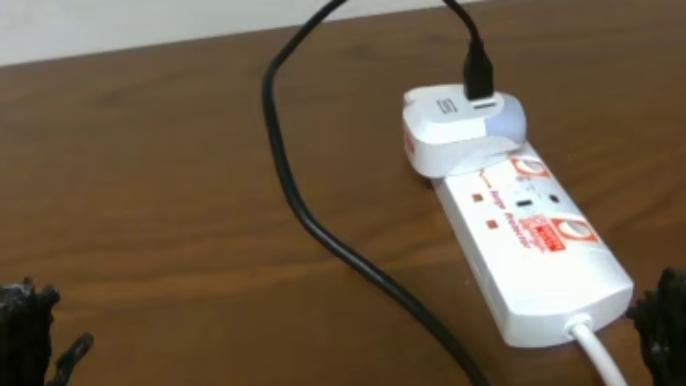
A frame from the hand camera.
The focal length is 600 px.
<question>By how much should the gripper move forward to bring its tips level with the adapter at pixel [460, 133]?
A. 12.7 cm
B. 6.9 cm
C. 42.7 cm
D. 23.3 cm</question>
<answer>D</answer>
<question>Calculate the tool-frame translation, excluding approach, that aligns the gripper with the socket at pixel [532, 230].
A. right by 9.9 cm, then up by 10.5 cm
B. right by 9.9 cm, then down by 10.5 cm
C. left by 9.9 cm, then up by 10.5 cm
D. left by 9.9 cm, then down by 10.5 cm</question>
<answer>B</answer>
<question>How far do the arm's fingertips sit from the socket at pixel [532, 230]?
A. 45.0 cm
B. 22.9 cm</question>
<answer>B</answer>
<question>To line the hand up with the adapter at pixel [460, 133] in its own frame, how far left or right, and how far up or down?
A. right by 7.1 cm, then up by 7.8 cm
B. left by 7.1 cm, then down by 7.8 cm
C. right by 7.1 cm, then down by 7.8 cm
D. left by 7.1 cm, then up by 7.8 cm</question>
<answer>C</answer>
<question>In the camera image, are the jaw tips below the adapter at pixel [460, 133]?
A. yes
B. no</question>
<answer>A</answer>
